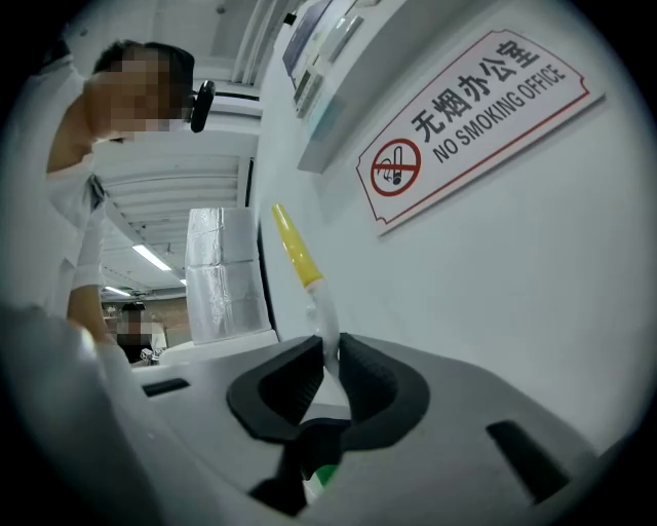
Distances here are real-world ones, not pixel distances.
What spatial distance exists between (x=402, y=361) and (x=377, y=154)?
20.4cm

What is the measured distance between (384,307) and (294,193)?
36.6cm

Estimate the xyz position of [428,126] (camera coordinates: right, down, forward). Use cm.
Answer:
(9.4, -12.6, 10.6)

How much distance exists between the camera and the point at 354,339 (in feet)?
0.305

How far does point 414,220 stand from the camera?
0.137 metres

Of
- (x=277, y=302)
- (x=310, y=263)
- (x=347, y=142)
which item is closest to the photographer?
(x=310, y=263)

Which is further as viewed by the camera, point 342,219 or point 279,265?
point 279,265

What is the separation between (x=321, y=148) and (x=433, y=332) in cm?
29.7

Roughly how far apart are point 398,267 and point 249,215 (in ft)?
2.833

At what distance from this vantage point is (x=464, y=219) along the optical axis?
0.097 m

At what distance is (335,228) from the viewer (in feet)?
0.828

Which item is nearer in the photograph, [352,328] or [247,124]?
[352,328]

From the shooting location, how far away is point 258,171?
3.093 feet

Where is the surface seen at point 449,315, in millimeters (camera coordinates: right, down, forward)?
(104, 50, 110)

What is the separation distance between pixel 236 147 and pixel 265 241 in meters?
0.987

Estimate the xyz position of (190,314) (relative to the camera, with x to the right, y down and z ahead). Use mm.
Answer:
(-596, 242, 508)

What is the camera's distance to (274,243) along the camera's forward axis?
1.898 ft

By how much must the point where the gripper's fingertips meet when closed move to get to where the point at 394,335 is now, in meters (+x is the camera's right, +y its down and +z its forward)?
(0.082, 0.036, 0.054)

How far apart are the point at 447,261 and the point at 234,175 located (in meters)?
2.109

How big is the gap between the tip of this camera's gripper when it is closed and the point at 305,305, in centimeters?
28.1

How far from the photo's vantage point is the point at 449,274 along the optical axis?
11.1 cm

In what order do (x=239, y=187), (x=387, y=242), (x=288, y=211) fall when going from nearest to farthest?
(x=387, y=242) → (x=288, y=211) → (x=239, y=187)

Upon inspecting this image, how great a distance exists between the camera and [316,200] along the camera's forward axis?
300 mm

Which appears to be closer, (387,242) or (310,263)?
(310,263)

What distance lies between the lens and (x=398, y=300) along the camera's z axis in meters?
0.156

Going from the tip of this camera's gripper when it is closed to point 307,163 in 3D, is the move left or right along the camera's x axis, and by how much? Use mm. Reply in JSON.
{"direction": "left", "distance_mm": 33}

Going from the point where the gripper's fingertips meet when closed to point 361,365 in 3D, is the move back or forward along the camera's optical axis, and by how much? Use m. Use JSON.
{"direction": "back", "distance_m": 0.034}
